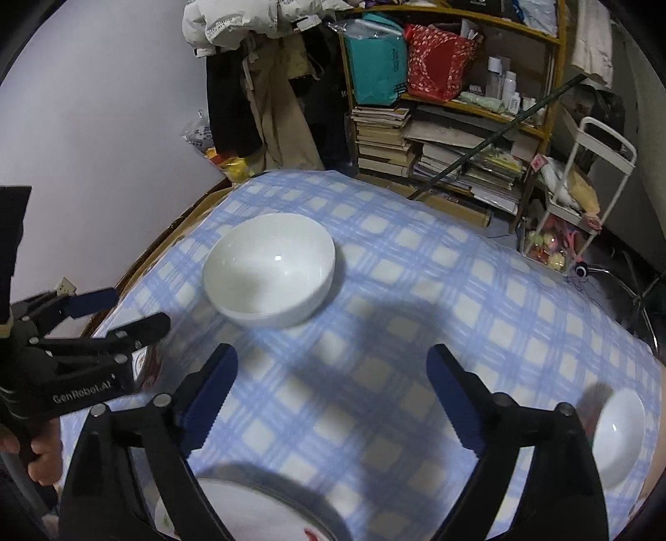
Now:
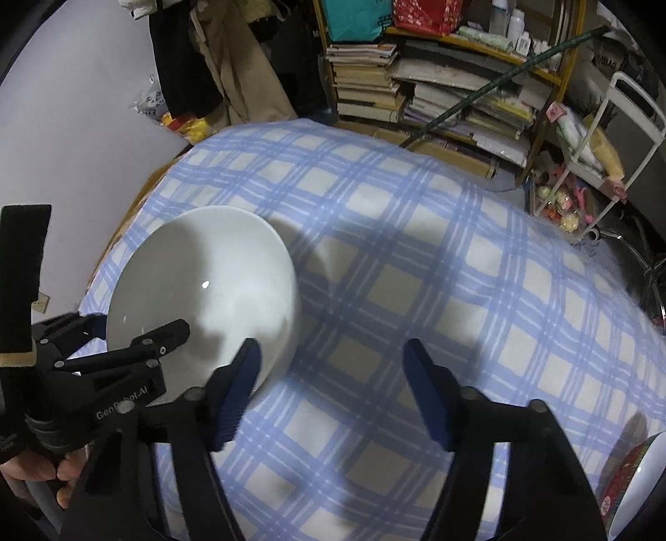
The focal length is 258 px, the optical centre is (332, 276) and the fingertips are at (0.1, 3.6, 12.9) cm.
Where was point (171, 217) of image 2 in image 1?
[237, 224]
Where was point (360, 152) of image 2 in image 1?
[374, 197]
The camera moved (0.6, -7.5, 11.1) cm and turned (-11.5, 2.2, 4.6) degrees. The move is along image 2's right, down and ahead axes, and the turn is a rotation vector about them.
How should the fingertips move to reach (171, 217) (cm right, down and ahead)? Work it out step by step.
Match in image 1: (237, 224)
Lens distortion: too large to triangulate
Estimated depth: about 22.8 cm
Right of the camera: about -17.0 cm
Down from the camera: about -6.2 cm
Offset = (right, down, depth) - fingertips = (-17.0, -6.2, 22.8) - (0.1, 3.6, 12.9) = (-17.1, -9.8, 9.9) cm
Between the fingers? no
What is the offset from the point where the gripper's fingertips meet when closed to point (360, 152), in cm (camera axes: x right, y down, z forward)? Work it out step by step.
Match in image 1: (374, 197)
Lens distortion: too large to triangulate
Estimated depth: about 23.2 cm
Right of the camera: about 2.8 cm
Down from the camera: about -12.2 cm
Offset = (right, down, depth) - fingertips = (2.8, -12.2, 23.2) - (0.1, 3.6, 12.9) = (2.7, -15.8, 10.3) cm
Between the fingers? no
